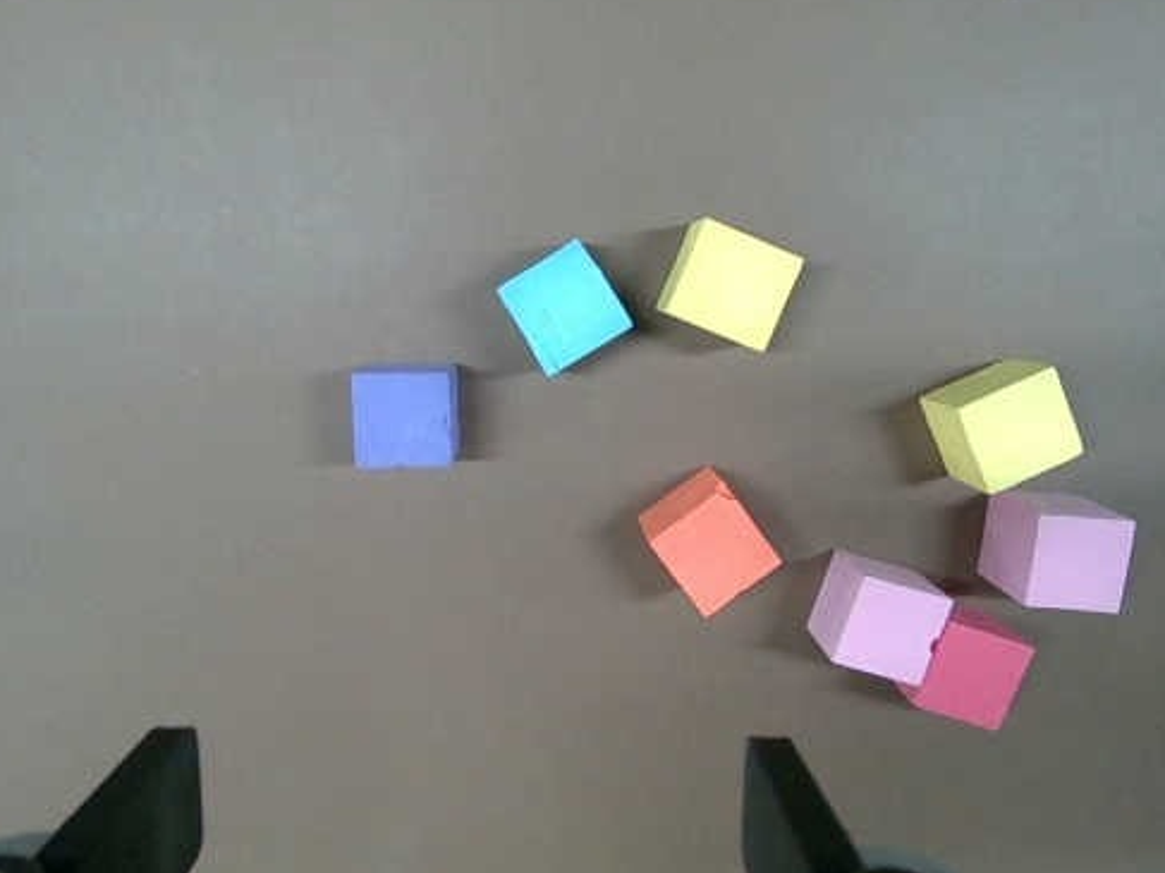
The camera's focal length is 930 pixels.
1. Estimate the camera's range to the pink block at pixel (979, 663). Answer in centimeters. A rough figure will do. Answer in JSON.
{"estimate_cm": 58}
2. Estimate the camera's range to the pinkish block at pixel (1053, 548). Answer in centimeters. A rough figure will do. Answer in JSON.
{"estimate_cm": 57}
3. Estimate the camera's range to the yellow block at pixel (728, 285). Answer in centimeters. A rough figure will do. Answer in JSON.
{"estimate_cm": 55}
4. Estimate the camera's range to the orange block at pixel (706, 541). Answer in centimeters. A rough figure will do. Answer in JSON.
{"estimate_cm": 57}
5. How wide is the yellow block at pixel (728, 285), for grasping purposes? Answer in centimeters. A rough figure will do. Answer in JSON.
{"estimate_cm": 7}
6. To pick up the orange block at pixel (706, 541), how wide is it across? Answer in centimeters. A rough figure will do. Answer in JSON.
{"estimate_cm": 6}
